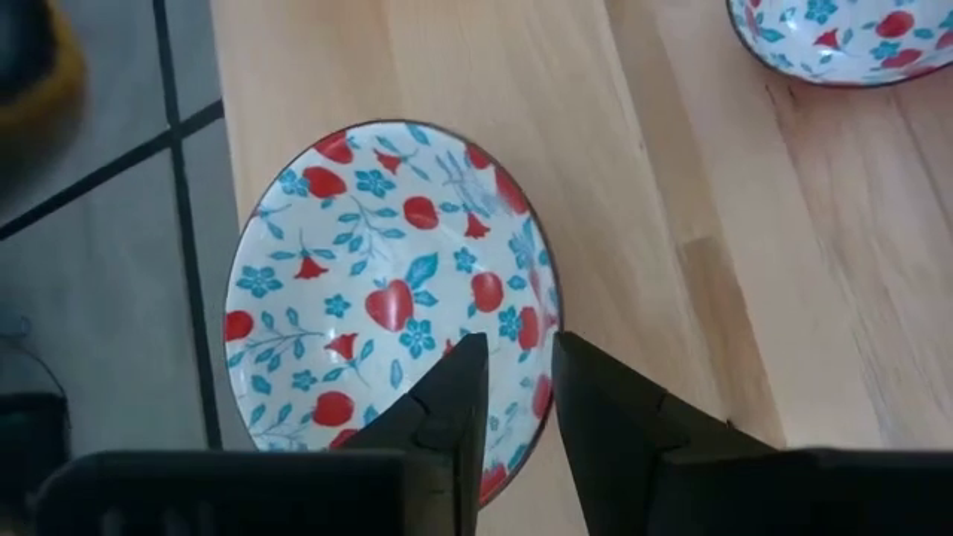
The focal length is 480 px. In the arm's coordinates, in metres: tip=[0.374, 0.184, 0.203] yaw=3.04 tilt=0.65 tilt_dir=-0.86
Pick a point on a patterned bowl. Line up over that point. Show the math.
Patterned bowl: at (865, 43)
Going straight down, the gripper lands at: (665, 328)
Gap right in the picture ≈ 0.105 m
Gap up in the picture ≈ 0.148 m
Picture right, in the arm's axes = (cos(yaw), sin(yaw)) = (cos(3.04), sin(3.04)) = (-0.995, 0.101)
Picture up, in the arm's axes = (-sin(yaw), cos(yaw)) = (-0.101, -0.995)
Move = gap right * picture right + gap up * picture up = 0.105 * (-0.995, 0.101) + 0.148 * (-0.101, -0.995) = (-0.119, -0.137) m
Target = tip + move = (0.374, 0.184) + (-0.119, -0.137) = (0.255, 0.047) m
Distance to move = sqrt((-0.119)^2 + (-0.137)^2) = 0.181 m
Lined up to begin with (within 0.02 m)? 0.181 >= 0.02, so no
